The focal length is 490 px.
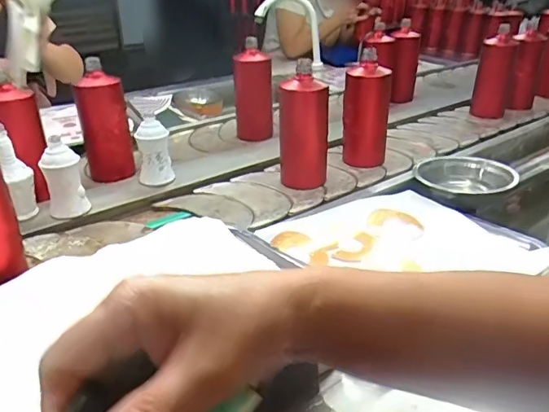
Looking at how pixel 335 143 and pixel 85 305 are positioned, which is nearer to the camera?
pixel 85 305

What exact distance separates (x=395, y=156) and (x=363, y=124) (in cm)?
11.4

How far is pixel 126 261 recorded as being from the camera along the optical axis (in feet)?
2.080

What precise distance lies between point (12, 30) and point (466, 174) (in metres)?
0.978

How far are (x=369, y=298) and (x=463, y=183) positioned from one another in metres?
0.715

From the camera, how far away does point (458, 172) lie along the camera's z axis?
89.0 cm

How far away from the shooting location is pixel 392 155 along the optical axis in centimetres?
102.6

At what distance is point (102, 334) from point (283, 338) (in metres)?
0.077

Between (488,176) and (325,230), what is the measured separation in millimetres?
353

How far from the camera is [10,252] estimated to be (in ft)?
1.901

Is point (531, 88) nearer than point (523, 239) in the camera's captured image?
No

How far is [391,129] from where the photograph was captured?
1.146m

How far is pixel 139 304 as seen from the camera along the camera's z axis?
19.7cm

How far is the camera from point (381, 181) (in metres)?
0.861

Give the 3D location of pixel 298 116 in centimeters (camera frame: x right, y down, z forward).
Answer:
(4.1, -15.2, 83.0)

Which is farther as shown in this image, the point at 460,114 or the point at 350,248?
the point at 460,114

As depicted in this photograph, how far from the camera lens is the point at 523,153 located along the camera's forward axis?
1064mm

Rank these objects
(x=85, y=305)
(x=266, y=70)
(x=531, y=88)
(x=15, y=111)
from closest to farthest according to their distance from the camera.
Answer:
1. (x=85, y=305)
2. (x=15, y=111)
3. (x=266, y=70)
4. (x=531, y=88)

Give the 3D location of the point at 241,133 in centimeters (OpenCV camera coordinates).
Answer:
(-8.8, -19.2, 131.0)

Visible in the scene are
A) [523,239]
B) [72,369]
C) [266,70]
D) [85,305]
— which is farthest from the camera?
[266,70]

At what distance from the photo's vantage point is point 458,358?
9.68 inches

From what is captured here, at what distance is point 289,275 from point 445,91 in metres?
1.499

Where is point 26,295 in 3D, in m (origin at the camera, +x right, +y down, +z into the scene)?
(-0.275, 0.100, 0.544)
